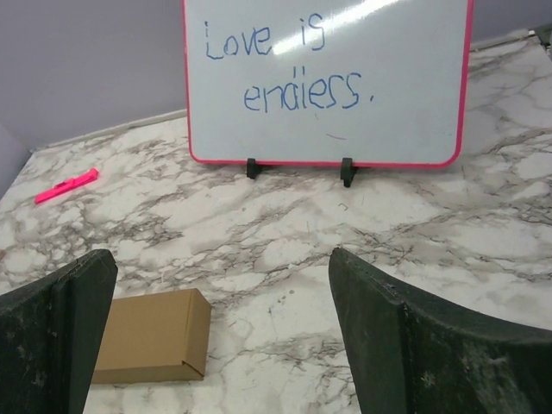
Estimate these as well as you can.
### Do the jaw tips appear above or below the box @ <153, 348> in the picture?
Above.

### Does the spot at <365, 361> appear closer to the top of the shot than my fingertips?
No.

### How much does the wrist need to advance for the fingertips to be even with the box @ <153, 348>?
7.1 centimetres.

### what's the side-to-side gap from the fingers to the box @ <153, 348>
Left by 8.5 centimetres.

